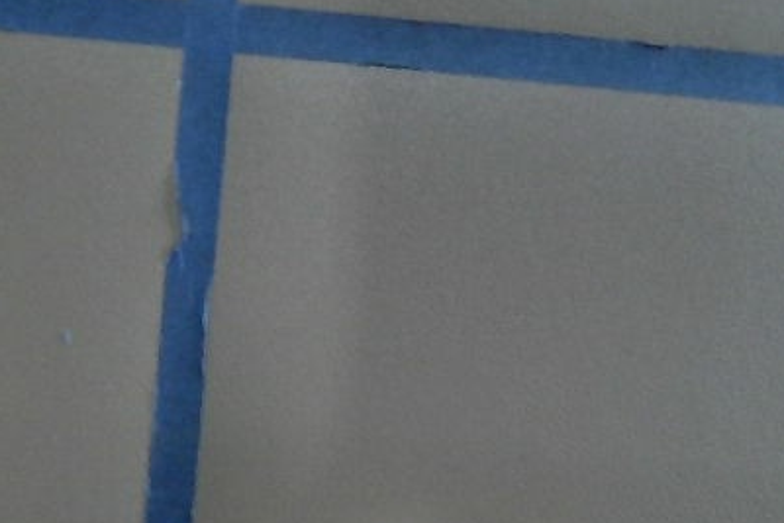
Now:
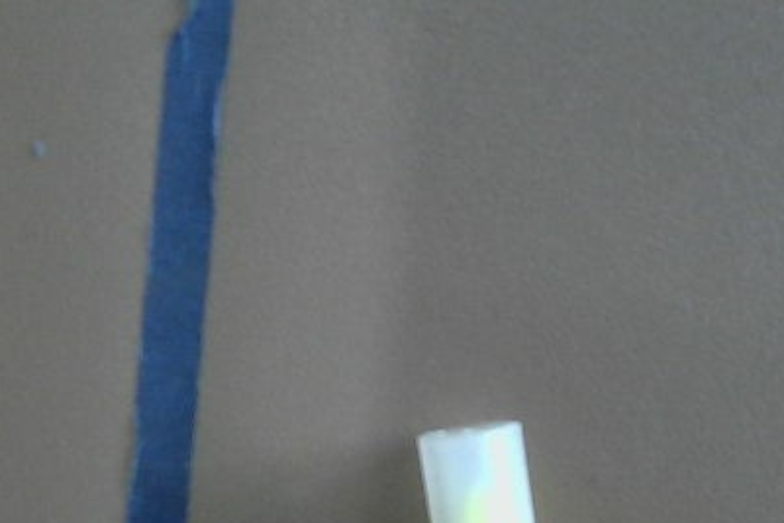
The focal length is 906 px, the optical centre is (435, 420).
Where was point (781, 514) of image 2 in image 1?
out of view
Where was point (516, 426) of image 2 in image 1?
out of view
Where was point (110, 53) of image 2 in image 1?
[122, 264]
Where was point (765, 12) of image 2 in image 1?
[610, 235]
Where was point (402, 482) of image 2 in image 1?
out of view
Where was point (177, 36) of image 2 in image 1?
[174, 252]
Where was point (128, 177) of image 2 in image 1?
[137, 357]
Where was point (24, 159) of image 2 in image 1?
[55, 344]
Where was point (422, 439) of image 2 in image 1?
out of view
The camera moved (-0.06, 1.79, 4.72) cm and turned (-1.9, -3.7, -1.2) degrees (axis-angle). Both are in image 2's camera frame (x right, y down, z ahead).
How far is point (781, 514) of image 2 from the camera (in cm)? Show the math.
Match in image 1: out of view, so can't triangulate
Estimated depth ≈ 14.1 cm
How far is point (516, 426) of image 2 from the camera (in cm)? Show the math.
Match in image 1: out of view, so can't triangulate
Estimated depth ≈ 14.0 cm
